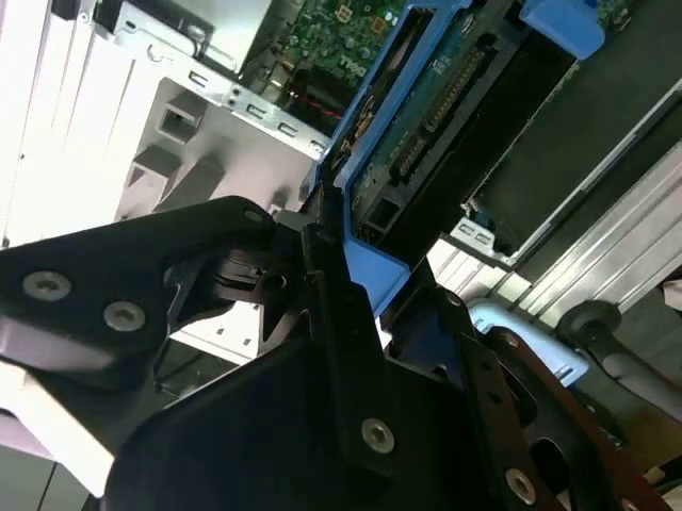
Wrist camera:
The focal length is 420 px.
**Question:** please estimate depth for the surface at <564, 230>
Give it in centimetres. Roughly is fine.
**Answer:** 30 centimetres

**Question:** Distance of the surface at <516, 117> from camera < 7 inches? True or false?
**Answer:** true

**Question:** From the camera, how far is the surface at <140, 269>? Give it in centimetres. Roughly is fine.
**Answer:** 8 centimetres

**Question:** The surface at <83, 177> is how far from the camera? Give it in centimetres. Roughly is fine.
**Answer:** 47 centimetres

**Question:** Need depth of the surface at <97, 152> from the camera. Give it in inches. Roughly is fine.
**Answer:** 18 inches

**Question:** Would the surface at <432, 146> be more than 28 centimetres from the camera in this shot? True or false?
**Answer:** false

